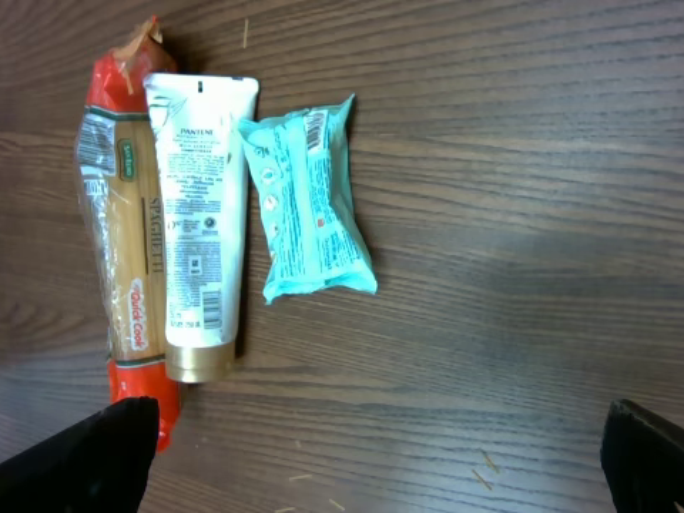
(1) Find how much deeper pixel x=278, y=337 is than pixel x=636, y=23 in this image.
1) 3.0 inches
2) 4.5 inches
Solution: 2
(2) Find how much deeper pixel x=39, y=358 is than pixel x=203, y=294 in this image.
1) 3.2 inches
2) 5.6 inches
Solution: 2
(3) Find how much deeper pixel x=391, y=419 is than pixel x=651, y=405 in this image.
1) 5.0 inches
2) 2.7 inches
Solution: 2
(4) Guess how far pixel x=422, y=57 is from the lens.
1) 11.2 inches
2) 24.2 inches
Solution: 1
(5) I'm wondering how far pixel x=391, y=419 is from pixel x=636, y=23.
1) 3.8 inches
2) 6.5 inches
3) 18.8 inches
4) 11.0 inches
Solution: 4
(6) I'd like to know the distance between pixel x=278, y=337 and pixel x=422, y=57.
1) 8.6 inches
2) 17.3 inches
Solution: 1
